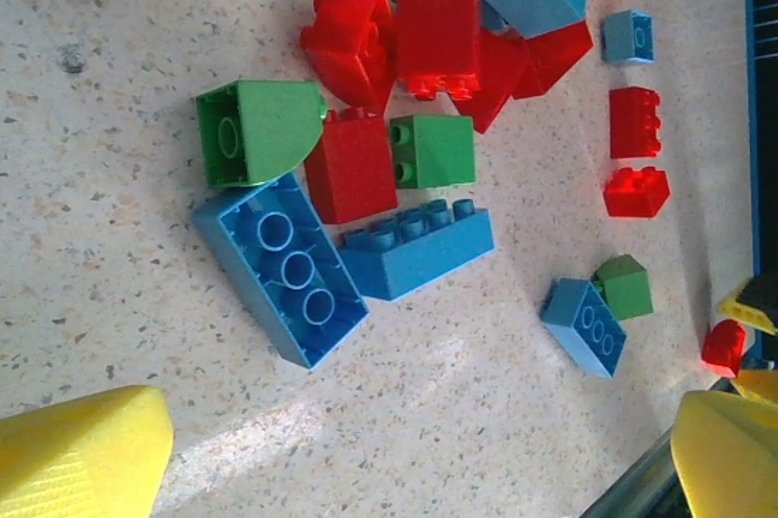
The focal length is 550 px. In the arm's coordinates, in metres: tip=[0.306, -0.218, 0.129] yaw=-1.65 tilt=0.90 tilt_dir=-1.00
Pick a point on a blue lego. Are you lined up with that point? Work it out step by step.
Blue lego: at (263, 230)
Going straight down, the gripper lands at: (162, 326)
Gap right in the picture ≈ 0.028 m
Gap up in the picture ≈ 0.031 m
Picture right, in the arm's axes = (cos(yaw), sin(yaw)) = (cos(-1.65), sin(-1.65)) = (-0.079, -0.997)
Picture up, in the arm's axes = (-sin(yaw), cos(yaw)) = (0.997, -0.079)
Move = gap right * picture right + gap up * picture up = 0.028 * (-0.079, -0.997) + 0.031 * (0.997, -0.079) = (0.029, -0.030) m
Goal = tip + move = (0.306, -0.218) + (0.029, -0.030) = (0.335, -0.248) m
Distance to move = sqrt(0.029^2 + (-0.030)^2) = 0.042 m
Lined up (within 0.02 m)? 0.042 >= 0.02, so no
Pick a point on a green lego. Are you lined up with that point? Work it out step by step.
Green lego: at (260, 127)
Going straight down, the gripper lands at: (162, 326)
Gap right in the picture ≈ 0.016 m
Gap up in the picture ≈ 0.062 m
Picture right, in the arm's axes = (cos(yaw), sin(yaw)) = (cos(-1.65), sin(-1.65)) = (-0.079, -0.997)
Picture up, in the arm's axes = (-sin(yaw), cos(yaw)) = (0.997, -0.079)
Move = gap right * picture right + gap up * picture up = 0.016 * (-0.079, -0.997) + 0.062 * (0.997, -0.079) = (0.061, -0.021) m
Goal = tip + move = (0.306, -0.218) + (0.061, -0.021) = (0.367, -0.239) m
Distance to move = sqrt(0.061^2 + (-0.021)^2) = 0.065 m
Lined up (within 0.02 m)? 0.065 >= 0.02, so no
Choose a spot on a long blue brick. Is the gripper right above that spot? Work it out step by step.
Long blue brick: at (576, 315)
Going straight down, the gripper lands at: (162, 326)
Gap right in the picture ≈ 0.218 m
Gap up in the picture ≈ -0.017 m
Picture right, in the arm's axes = (cos(yaw), sin(yaw)) = (cos(-1.65), sin(-1.65)) = (-0.079, -0.997)
Picture up, in the arm's axes = (-sin(yaw), cos(yaw)) = (0.997, -0.079)
Move = gap right * picture right + gap up * picture up = 0.218 * (-0.079, -0.997) + (-0.017) * (0.997, -0.079) = (-0.034, -0.216) m
Goal = tip + move = (0.306, -0.218) + (-0.034, -0.216) = (0.272, -0.434) m
Distance to move = sqrt((-0.034)^2 + (-0.216)^2) = 0.219 m
Lined up (within 0.02 m)? 0.219 >= 0.02, so no
